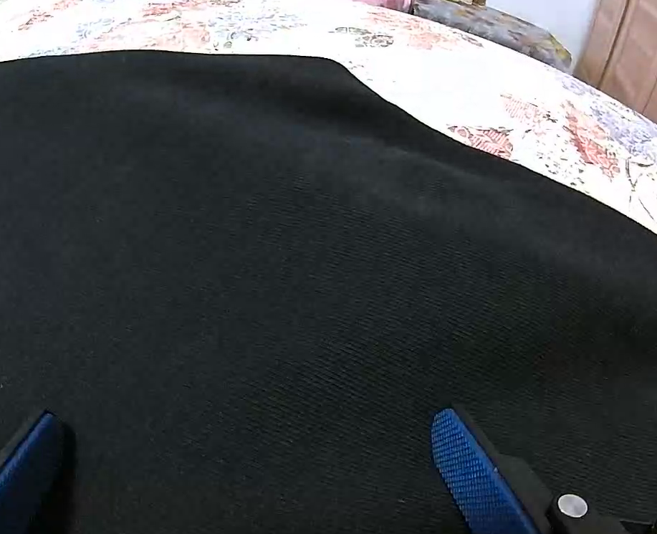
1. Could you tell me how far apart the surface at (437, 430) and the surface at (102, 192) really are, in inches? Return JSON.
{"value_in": 5.8}
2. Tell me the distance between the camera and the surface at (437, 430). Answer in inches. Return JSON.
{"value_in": 4.3}
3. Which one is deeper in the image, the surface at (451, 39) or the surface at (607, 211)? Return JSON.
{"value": "surface at (451, 39)"}
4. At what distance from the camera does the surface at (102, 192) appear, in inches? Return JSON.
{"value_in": 6.2}
